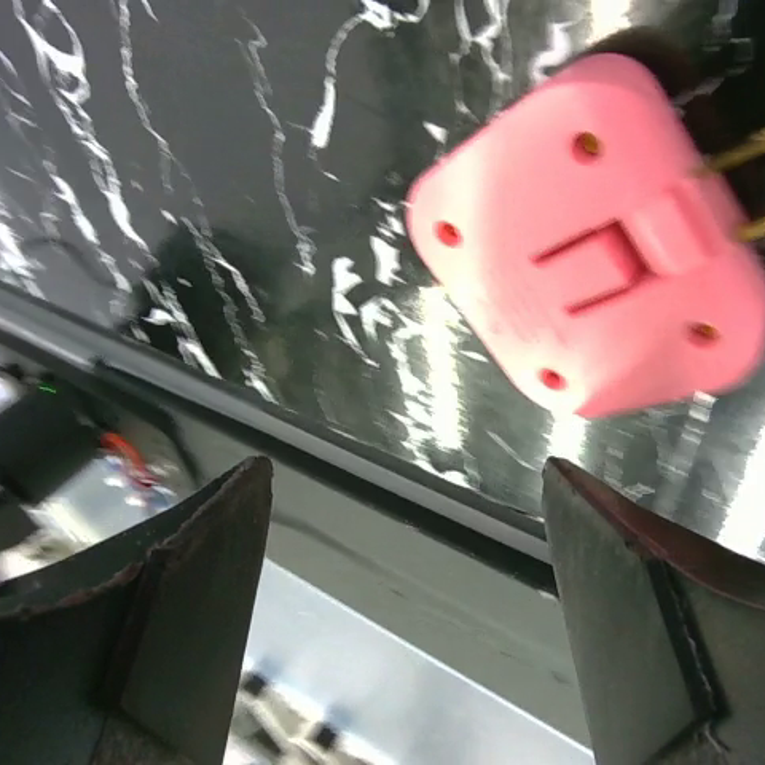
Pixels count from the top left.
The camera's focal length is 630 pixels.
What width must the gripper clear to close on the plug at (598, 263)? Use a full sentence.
Measured across, the plug at (598, 263) comes to 0.06 metres.
